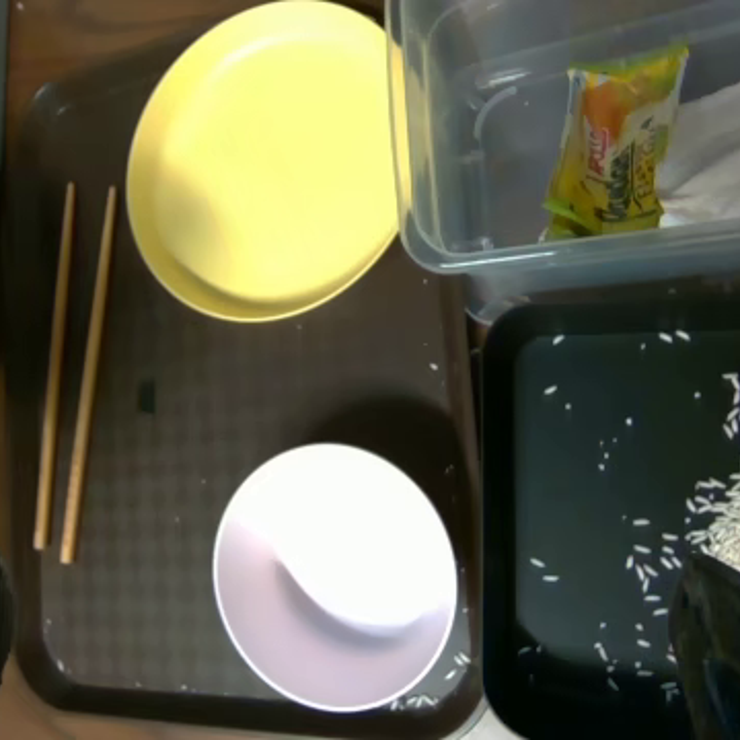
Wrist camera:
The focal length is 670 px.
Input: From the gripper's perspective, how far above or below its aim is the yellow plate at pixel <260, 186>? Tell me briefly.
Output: Target offset 0.5 cm up.
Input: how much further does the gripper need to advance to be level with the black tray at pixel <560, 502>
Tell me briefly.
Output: Roughly 19.0 cm ahead of the tips.
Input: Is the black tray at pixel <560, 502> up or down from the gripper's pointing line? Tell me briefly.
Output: Go down.
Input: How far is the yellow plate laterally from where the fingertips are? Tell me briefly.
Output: Approximately 4.5 cm left.
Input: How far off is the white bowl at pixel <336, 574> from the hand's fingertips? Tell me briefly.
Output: 26.5 cm.
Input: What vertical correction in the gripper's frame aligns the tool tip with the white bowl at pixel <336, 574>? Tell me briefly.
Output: It's 17.3 cm down in the gripper's frame.
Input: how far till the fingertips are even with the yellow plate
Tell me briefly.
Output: About 32.7 cm, forward only.
